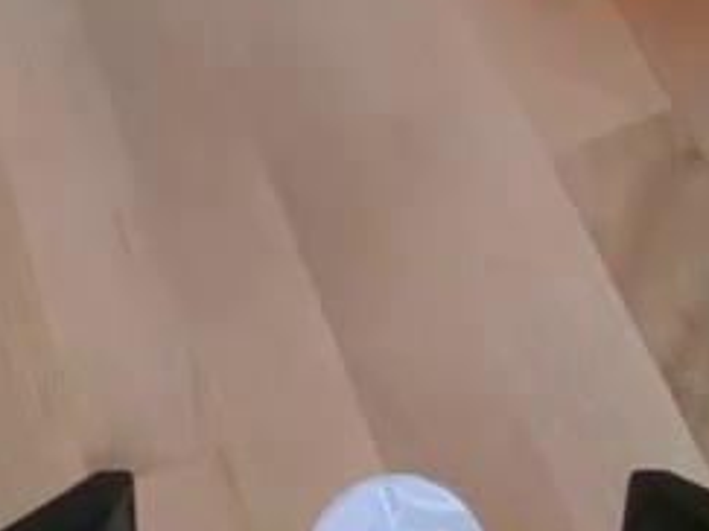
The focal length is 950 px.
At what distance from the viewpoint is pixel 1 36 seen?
1.305ft

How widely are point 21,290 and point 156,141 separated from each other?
77mm

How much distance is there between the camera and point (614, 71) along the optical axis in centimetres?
36.1

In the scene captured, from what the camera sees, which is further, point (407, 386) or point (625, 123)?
point (625, 123)

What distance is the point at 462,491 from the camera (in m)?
0.303

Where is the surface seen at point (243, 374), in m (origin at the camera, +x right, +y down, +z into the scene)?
(-0.039, 0.038, 0.327)

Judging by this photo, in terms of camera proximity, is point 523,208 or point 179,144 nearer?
point 523,208

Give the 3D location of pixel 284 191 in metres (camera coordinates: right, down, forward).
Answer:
(-0.027, -0.027, 0.355)

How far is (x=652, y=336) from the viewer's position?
1.046ft

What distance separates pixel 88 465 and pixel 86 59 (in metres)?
0.168

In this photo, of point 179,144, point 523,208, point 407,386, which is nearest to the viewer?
point 407,386

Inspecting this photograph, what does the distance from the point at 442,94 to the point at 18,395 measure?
19.1cm

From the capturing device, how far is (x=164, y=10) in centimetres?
39.4

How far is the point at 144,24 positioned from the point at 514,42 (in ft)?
0.486

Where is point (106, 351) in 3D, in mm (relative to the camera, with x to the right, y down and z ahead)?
(-89, 31, 335)

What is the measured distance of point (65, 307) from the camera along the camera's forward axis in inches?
13.53

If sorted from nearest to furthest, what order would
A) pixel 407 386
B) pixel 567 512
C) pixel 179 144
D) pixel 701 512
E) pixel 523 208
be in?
pixel 701 512 → pixel 567 512 → pixel 407 386 → pixel 523 208 → pixel 179 144

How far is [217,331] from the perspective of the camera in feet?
1.096

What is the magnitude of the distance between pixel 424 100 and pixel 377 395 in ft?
0.379

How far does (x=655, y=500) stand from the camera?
0.101 meters

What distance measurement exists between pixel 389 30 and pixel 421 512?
21.0 cm

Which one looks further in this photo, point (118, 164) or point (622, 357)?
point (118, 164)

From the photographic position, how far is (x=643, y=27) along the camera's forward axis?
0.368m
